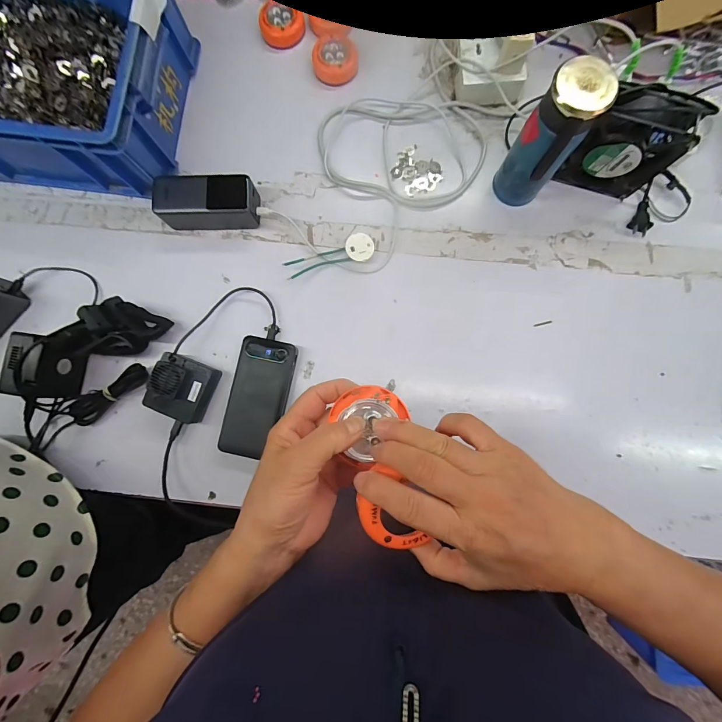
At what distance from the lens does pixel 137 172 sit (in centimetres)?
47.5

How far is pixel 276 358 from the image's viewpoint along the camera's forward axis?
0.462 metres

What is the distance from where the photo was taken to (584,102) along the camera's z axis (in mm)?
339

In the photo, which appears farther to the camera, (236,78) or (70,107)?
(236,78)

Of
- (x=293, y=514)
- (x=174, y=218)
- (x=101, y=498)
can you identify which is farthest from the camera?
(x=174, y=218)

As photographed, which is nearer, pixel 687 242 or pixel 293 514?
pixel 293 514

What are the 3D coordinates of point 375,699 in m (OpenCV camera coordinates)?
(0.007, 0.168, 0.173)

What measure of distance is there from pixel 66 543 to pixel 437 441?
0.440 metres

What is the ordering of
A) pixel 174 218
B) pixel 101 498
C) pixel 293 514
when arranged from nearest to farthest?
pixel 293 514 < pixel 101 498 < pixel 174 218

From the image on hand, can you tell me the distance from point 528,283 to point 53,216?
0.707m

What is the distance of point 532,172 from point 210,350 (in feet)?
1.563

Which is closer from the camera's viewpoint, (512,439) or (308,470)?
(308,470)

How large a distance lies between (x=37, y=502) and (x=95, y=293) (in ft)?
0.919

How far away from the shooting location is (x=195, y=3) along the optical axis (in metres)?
0.547

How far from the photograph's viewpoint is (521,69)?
0.470 meters

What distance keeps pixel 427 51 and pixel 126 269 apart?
1.829ft

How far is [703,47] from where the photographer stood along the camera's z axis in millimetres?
495

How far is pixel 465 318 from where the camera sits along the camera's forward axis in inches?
18.81

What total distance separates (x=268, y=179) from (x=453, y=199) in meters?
0.274

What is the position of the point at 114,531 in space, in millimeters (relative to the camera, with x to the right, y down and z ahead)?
(-308, 212, 435)

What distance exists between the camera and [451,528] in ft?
0.669

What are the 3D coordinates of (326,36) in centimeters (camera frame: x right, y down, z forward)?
(-5.2, -48.9, 52.4)

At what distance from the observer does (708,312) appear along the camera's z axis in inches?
18.85
